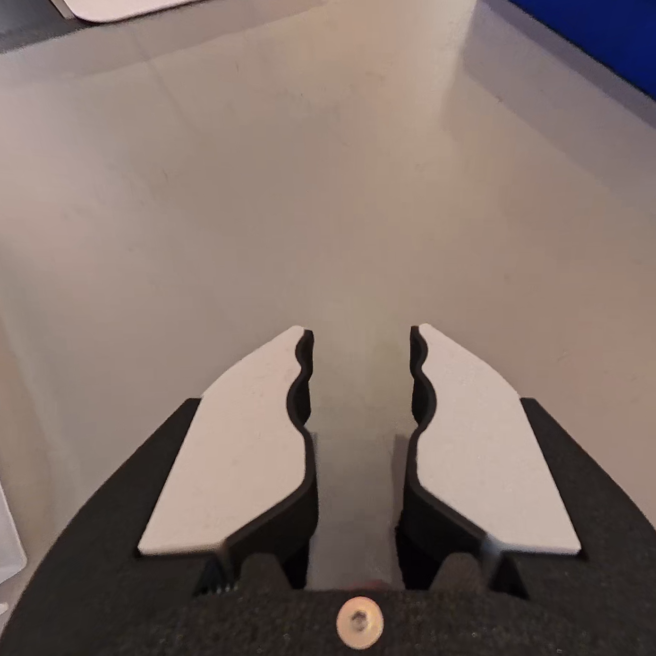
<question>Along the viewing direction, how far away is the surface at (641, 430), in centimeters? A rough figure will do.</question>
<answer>approximately 17 cm</answer>
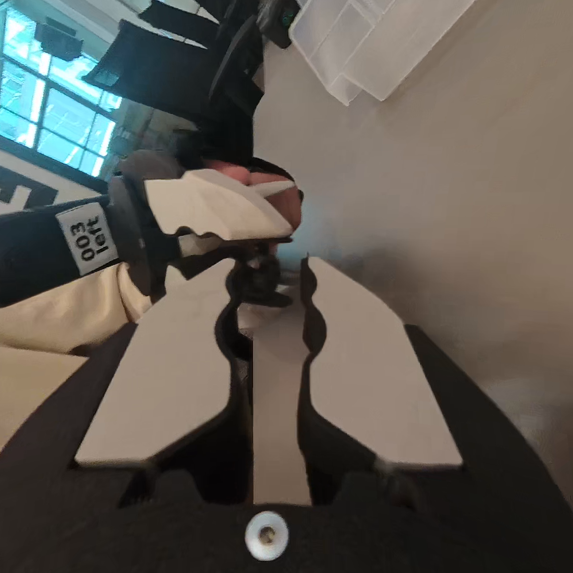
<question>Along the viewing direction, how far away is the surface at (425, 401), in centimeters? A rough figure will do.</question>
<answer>approximately 7 cm</answer>
